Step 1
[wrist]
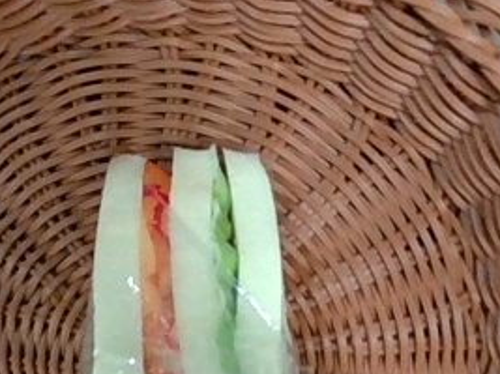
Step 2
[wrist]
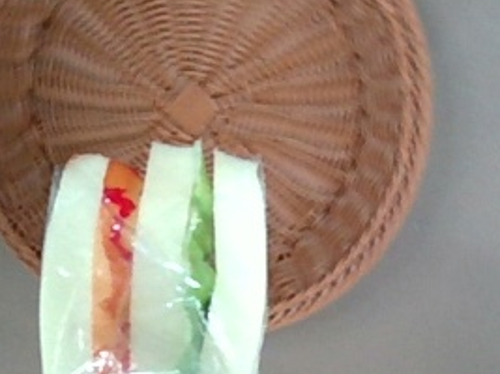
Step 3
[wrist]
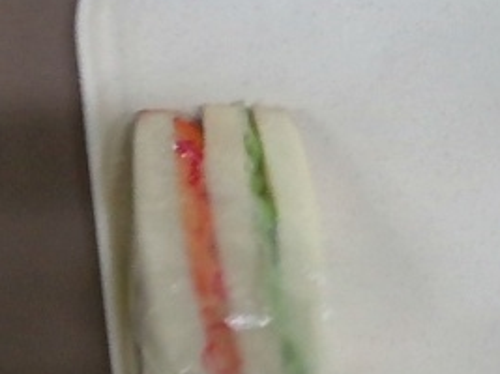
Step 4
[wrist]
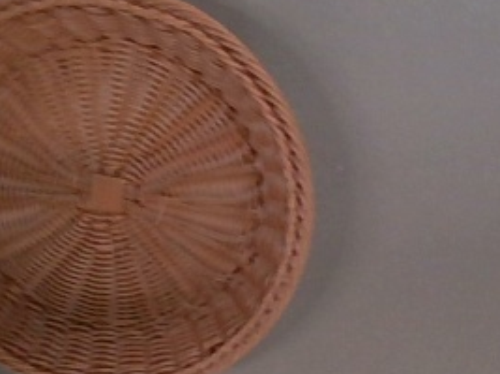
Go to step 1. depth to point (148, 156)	23.5cm.
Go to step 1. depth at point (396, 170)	23.3cm.
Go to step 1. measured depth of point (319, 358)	23.4cm.
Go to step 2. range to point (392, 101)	43.9cm.
